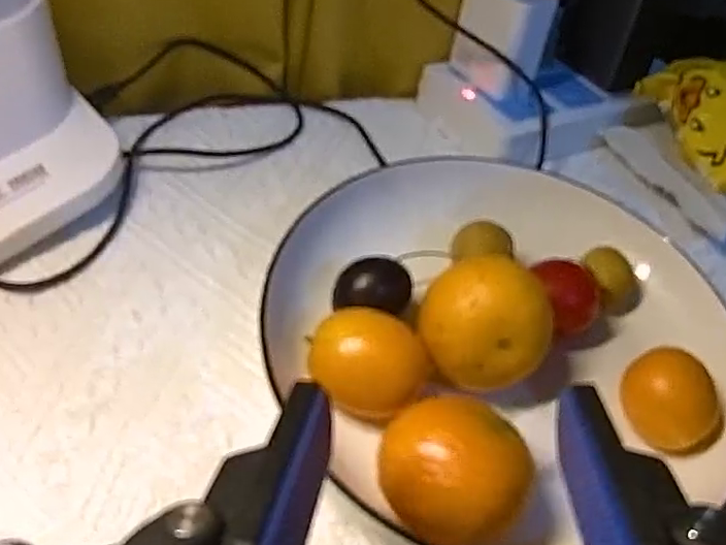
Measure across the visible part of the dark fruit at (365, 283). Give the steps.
Physical size ≈ 2.5 cm
Edges: (337, 280), (411, 289)
Apparent size = sqrt((411 - 337)^2 + (289 - 280)^2) = 75 px
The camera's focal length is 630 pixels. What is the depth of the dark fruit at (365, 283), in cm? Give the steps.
Distance = focal length * physical size / apparent size = 630 * 2.5 / 75 = 21.0 cm
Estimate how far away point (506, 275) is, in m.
0.195
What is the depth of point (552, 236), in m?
0.269
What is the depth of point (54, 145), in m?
0.230
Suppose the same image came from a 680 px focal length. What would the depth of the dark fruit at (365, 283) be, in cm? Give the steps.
Distance = focal length * physical size / apparent size = 680 * 2.5 / 75 = 22.7 cm
